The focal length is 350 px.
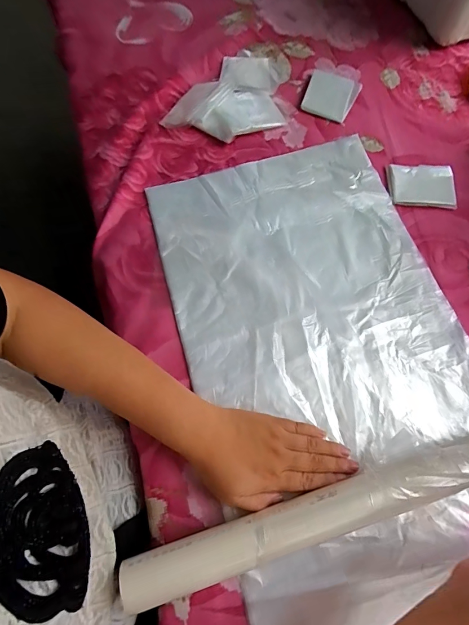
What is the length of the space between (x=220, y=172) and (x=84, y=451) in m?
0.37

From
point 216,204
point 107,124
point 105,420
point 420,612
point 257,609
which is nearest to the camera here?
point 420,612

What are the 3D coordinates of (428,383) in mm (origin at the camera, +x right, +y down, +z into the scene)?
(207, 76, 368)

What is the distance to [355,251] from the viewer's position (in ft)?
1.40

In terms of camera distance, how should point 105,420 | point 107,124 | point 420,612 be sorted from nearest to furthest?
point 420,612, point 105,420, point 107,124

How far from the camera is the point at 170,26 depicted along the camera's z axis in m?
0.60

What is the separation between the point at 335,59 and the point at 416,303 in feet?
1.33

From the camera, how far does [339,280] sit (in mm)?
411

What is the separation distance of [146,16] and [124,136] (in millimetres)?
280

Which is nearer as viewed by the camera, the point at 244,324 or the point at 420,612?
the point at 420,612

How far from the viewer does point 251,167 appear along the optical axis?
0.48 m

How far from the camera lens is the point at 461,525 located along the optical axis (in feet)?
1.03

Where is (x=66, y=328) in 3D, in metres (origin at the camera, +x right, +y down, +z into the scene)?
(-0.138, 0.014, 0.284)

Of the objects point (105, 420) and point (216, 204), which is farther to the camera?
point (216, 204)

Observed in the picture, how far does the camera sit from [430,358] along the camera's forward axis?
375 mm

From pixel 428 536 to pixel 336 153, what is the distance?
454 mm

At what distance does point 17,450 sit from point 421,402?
1.191 feet

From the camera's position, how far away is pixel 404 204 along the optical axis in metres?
0.45

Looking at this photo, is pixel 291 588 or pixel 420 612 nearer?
pixel 420 612

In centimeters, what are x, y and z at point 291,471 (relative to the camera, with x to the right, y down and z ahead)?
(5.3, 14.8, 31.8)

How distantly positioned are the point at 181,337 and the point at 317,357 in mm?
150

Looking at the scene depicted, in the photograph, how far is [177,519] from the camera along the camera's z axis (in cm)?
32.4

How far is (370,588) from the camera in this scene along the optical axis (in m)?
0.30
